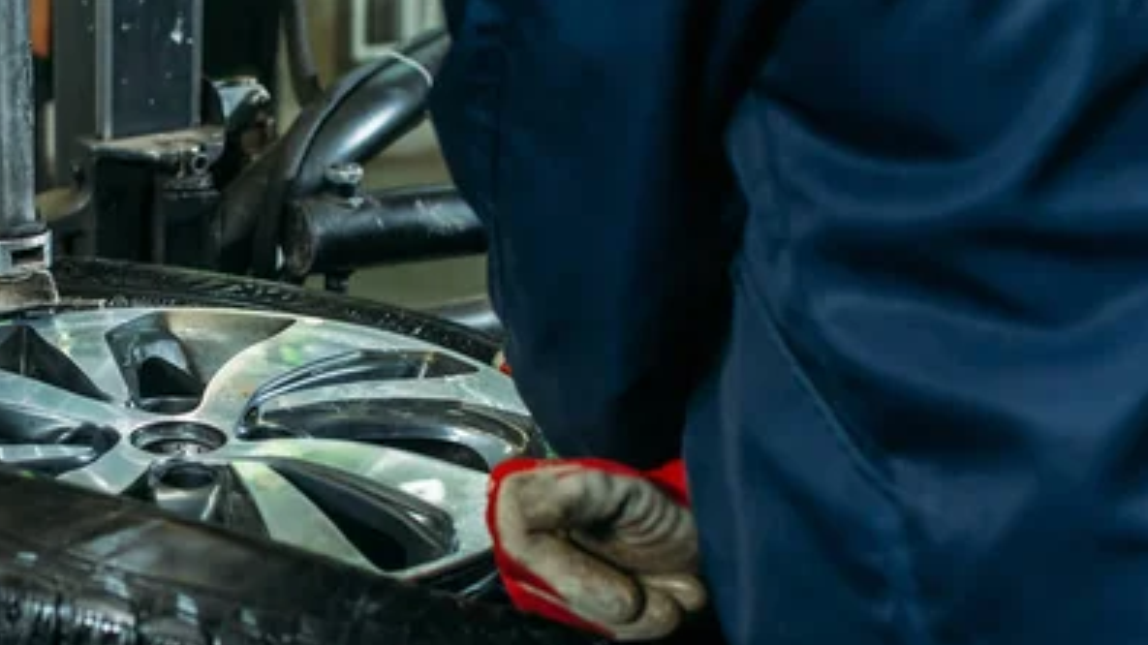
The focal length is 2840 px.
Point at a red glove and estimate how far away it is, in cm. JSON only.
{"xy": [597, 544], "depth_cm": 147.0}
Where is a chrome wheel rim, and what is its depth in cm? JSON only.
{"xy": [239, 425], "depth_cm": 182.5}
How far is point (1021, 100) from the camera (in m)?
1.234
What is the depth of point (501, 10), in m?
1.330
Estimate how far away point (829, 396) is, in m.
1.278
